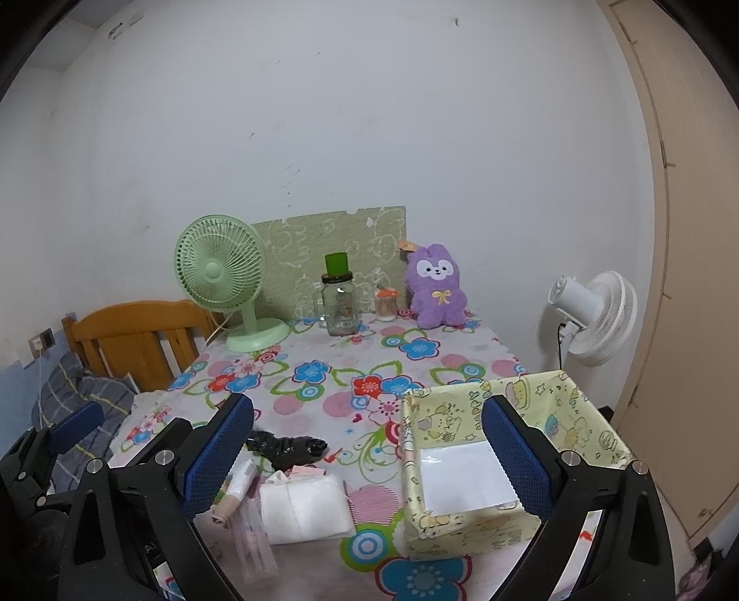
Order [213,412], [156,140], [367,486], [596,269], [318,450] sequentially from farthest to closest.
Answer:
[596,269] → [156,140] → [213,412] → [318,450] → [367,486]

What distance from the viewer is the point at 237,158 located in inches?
24.77

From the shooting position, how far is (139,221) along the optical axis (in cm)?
66.2

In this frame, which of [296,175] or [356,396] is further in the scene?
[296,175]

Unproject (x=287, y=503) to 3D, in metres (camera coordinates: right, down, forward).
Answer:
(-0.078, 0.183, 0.229)

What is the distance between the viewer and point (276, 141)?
24.40 inches

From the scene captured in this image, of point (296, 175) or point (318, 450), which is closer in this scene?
point (318, 450)

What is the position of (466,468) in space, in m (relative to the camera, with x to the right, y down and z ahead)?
(0.110, 0.168, 0.272)

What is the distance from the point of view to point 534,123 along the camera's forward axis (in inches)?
23.23

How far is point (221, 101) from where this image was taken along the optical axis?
55.6 cm

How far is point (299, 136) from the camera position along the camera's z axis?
61.9 cm

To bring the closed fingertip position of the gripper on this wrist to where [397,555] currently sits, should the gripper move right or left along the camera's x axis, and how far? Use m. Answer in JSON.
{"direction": "right", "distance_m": 0.027}

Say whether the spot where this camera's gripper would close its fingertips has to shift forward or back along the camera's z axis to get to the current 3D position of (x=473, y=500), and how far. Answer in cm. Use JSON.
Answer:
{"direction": "forward", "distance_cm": 10.3}

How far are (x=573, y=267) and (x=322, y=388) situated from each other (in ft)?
2.806

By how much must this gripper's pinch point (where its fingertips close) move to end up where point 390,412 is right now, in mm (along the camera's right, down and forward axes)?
(33, 102, 268)

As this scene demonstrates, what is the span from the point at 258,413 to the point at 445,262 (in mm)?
538

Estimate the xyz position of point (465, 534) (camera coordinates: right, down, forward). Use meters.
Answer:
(0.068, 0.150, 0.146)

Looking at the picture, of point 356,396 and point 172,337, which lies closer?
point 356,396

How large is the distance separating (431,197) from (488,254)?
22.9 centimetres

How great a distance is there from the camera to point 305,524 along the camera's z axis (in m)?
0.213

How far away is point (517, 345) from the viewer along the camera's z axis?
0.845 metres

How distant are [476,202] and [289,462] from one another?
733 millimetres

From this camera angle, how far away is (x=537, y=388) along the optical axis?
27.5 centimetres

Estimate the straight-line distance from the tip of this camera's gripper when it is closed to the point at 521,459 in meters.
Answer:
0.074

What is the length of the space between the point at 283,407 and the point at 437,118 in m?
0.765

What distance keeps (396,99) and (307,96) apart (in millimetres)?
233

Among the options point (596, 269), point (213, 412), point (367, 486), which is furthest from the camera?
point (596, 269)
